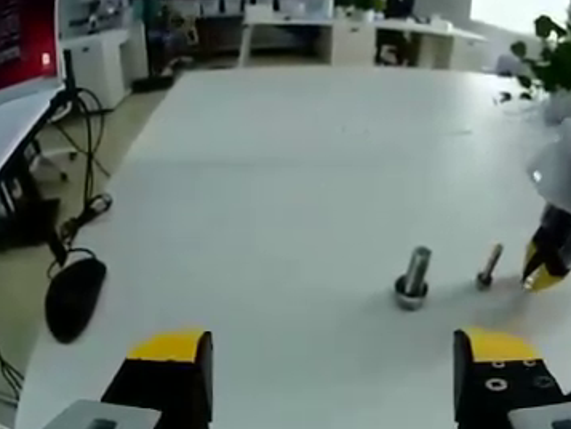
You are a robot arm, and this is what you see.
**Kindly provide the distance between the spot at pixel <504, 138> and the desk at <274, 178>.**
~54.5 cm.

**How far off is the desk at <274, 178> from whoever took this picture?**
~53.4 cm.

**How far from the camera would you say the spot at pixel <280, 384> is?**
~27.1 cm.

